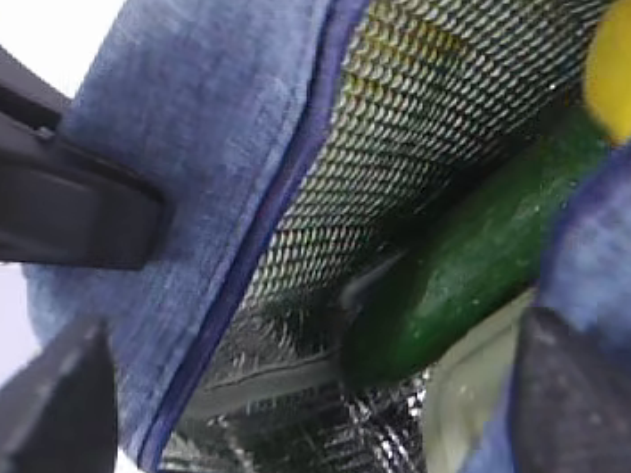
distance from fingertips to the cucumber located at x=482, y=261?
15.1 centimetres
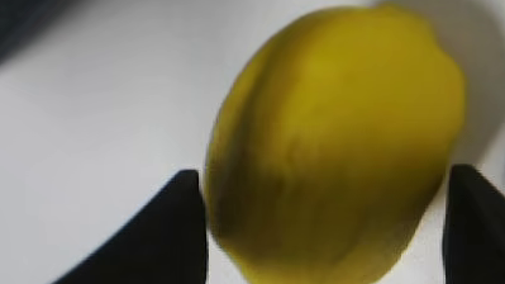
distance from fingertips to the lemon located at x=337, y=148?
2.0 centimetres
